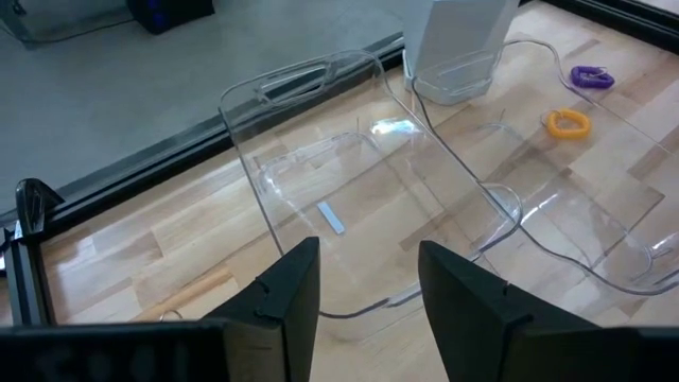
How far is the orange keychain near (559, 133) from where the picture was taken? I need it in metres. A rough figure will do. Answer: 0.42m.
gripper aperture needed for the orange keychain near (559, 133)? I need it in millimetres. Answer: 52mm.
